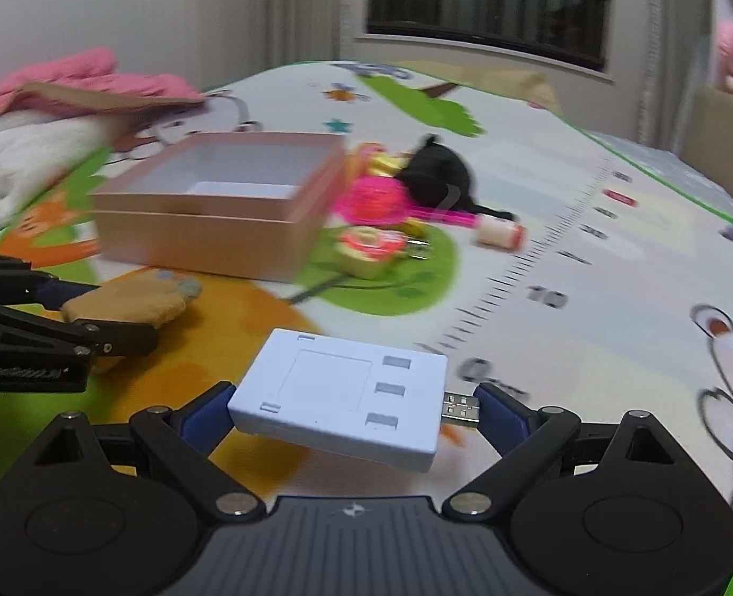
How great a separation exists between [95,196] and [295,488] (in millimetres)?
288

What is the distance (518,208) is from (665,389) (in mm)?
284

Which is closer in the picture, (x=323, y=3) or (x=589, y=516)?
(x=589, y=516)

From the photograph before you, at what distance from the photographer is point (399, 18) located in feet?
5.878

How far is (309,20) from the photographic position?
1716mm

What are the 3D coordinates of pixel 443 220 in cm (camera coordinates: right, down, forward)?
(7.8, -7.8, 39.0)

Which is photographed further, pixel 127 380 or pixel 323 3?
pixel 323 3

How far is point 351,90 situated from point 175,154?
0.425m

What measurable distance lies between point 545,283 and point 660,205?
41.8 centimetres

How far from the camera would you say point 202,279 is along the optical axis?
0.289 meters

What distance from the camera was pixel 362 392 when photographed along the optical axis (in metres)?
0.129

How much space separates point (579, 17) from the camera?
1.569 m

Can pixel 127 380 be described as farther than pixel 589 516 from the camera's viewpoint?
Yes

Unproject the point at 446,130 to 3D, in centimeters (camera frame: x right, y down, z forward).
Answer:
(14.9, -30.6, 67.5)

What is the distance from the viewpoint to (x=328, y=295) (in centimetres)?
28.3

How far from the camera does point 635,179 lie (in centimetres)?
57.8

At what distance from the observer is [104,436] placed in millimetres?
71

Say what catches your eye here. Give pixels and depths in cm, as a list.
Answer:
- white USB hub (342,402): 12.5 cm
